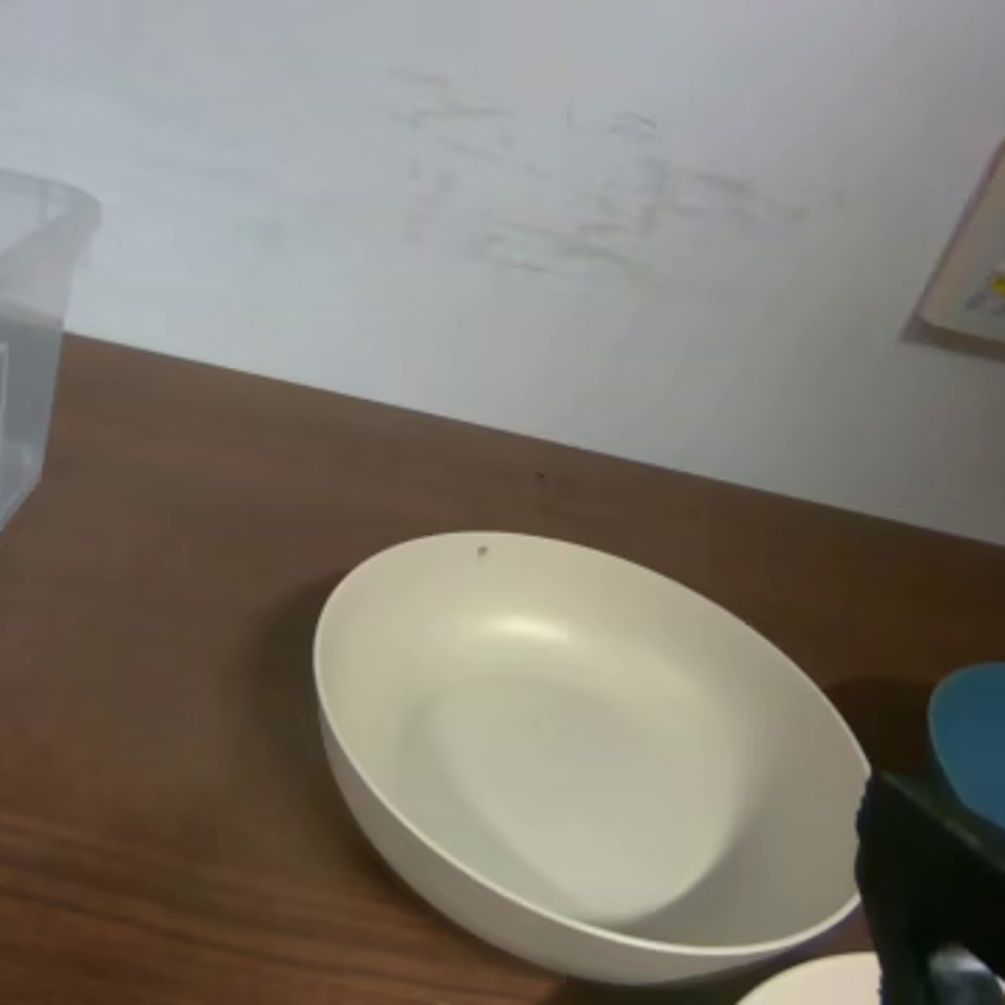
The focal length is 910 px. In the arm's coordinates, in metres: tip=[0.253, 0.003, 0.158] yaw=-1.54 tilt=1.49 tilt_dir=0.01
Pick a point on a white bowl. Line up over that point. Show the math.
White bowl: pixel (596, 757)
Going straight down, the gripper lands: below the picture
Gap right in the picture ≈ 0.125 m
Gap up in the picture ≈ 0.202 m
Picture right, in the arm's axes = (cos(yaw), sin(yaw)) = (cos(-1.54), sin(-1.54)) = (0.031, -1.000)
Picture up, in the arm's axes = (-sin(yaw), cos(yaw)) = (1.000, 0.031)
Move = gap right × picture right + gap up × picture up = 0.125 × (0.031, -1.000) + 0.202 × (1.000, 0.031) = (0.206, -0.119) m
New position = tip + move = (0.253, 0.003) + (0.206, -0.119) = (0.459, -0.116) m
Length of the move = √(0.206² + (-0.119)²) = 0.238 m
Lined up before the move (within 0.02 m)? 0.238 ≥ 0.02, so no
